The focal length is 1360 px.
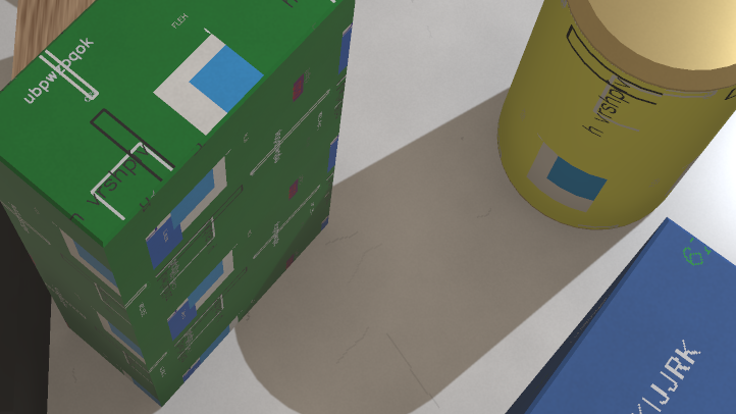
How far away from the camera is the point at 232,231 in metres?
0.37

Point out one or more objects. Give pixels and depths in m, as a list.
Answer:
- can (636, 81): 0.363 m
- box (174, 154): 0.293 m

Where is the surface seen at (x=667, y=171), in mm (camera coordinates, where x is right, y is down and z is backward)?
(93, -11, -421)

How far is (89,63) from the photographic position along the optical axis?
29.9 cm

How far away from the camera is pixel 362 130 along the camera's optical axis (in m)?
0.48

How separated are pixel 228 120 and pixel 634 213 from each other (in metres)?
0.20

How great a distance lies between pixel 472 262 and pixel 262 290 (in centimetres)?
7.3

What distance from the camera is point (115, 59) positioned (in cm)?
29.9

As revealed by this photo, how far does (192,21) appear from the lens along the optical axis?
0.30 m

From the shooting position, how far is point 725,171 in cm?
48.3

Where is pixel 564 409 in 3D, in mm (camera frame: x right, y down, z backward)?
(35, 36, -242)

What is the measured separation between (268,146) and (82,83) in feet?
0.19

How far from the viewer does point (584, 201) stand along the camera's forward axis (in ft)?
1.46

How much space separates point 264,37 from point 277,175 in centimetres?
6.9

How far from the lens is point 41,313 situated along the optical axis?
43.0 cm
